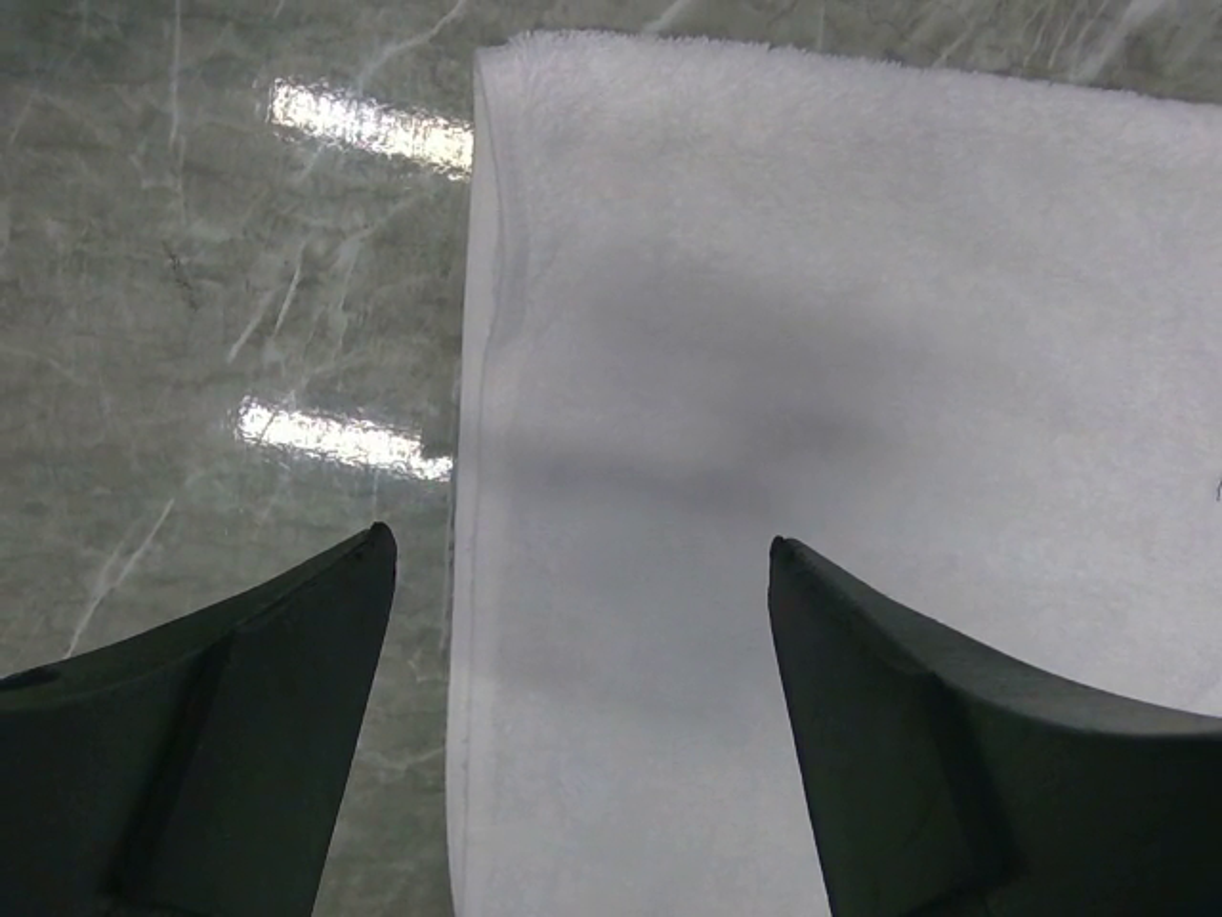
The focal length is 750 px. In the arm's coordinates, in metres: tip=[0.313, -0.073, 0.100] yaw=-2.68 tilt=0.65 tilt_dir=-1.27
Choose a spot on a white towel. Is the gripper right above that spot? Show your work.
White towel: pixel (881, 314)
Going straight down, the gripper lands at: (558, 451)
Error right in the picture ~ 0.100 m
Error up in the picture ~ 0.044 m
Picture right, in the arm's axes = (cos(yaw), sin(yaw)) = (cos(-2.68), sin(-2.68)) = (-0.895, -0.445)
Picture up, in the arm's axes = (-sin(yaw), cos(yaw)) = (0.445, -0.895)
Move = error right * picture right + error up * picture up = 0.100 * (-0.895, -0.445) + 0.044 * (0.445, -0.895) = (-0.070, -0.084) m
Target = tip + move = (0.313, -0.073) + (-0.070, -0.084) = (0.243, -0.157) m
Distance to move = sqrt((-0.070)**2 + (-0.084)**2) = 0.109 m
Lined up (within 0.02 m)? 0.109 >= 0.02, so no
